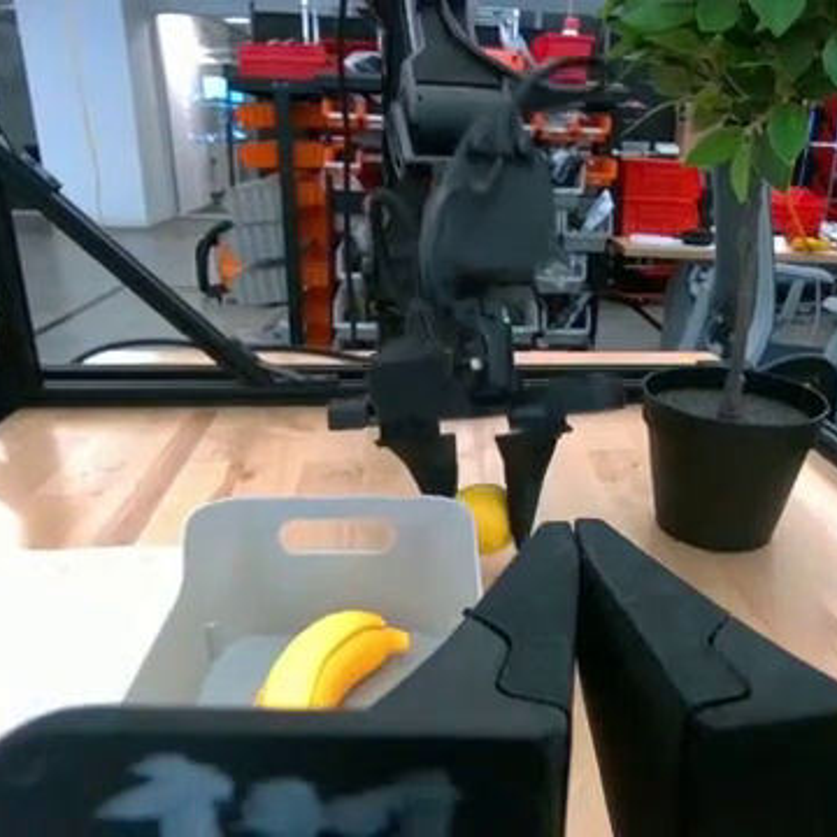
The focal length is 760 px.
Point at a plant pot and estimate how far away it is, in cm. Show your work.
Pixel: (728, 463)
Opposite edges: (652, 459), (805, 459)
Apparent size = 805 - 652 = 153 px
Real size ≈ 9.4 cm
Depth = focal length * real size / apparent size = 760 * 9.4 / 153 = 46.7 cm
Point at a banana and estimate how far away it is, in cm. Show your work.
Pixel: (345, 642)
Opposite edges: (301, 633), (347, 689)
Apparent size = sqrt((347 - 301)^2 + (689 - 633)^2) = 72 px
Real size ≈ 3.2 cm
Depth = focal length * real size / apparent size = 760 * 3.2 / 72 = 33.8 cm
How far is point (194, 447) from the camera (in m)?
0.62
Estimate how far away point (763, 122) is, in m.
0.38
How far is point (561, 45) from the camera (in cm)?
235.4
